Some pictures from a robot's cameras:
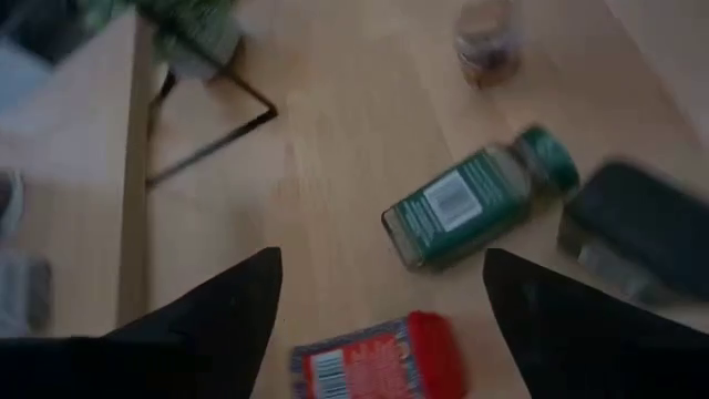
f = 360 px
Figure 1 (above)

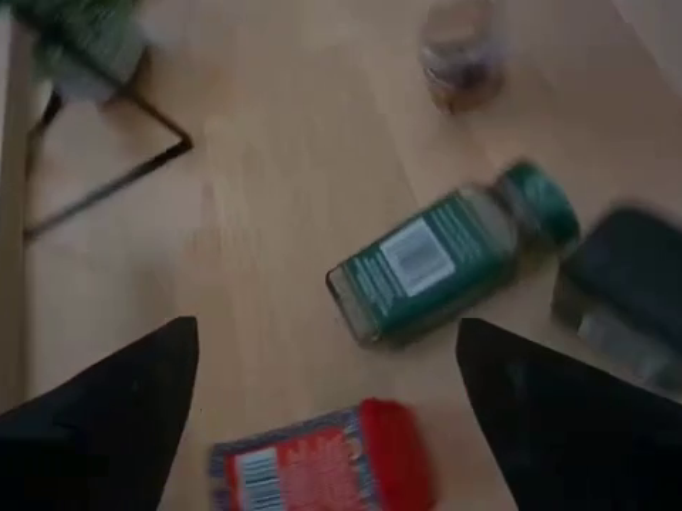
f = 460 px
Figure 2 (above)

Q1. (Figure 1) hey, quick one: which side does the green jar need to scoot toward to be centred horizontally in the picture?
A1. left

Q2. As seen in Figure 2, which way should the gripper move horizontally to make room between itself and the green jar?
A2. left

